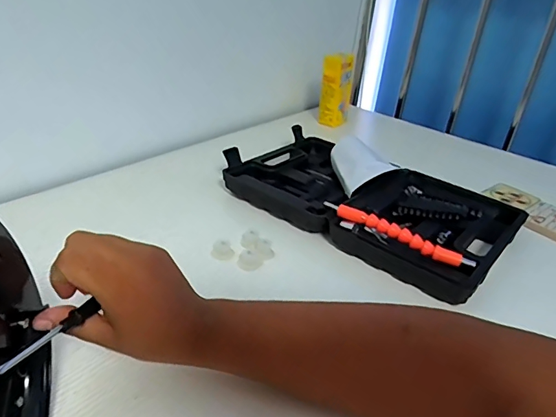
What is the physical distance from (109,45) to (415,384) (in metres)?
1.10

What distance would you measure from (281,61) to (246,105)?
5.47 inches

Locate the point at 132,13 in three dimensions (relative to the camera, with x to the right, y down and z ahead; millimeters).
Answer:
(-369, -492, 1116)

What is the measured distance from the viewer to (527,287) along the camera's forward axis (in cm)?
59.2

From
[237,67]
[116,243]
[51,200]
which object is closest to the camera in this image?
[116,243]

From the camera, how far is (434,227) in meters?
0.53

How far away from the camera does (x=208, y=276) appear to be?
1.883 feet

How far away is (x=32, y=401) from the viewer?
0.29 m

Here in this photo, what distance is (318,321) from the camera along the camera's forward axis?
0.31 metres

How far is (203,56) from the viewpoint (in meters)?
1.08

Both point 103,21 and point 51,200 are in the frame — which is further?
point 103,21

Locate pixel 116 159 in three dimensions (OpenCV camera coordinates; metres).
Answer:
(-0.422, -0.128, 1.154)

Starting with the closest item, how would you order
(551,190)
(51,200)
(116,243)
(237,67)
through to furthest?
(116,243) < (51,200) < (551,190) < (237,67)

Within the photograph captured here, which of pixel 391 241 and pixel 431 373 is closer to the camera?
pixel 431 373

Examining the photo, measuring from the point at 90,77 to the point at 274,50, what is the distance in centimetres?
47.3

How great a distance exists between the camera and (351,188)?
575 millimetres

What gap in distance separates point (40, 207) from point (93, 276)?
0.39 metres

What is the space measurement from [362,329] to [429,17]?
2.966 ft

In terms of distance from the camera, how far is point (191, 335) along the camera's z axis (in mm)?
301

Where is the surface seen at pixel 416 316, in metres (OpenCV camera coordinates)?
(0.098, 0.077, 0.312)

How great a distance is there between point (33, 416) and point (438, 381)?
0.858ft

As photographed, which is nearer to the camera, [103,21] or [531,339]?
[531,339]

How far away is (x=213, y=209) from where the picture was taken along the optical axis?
1.954 feet
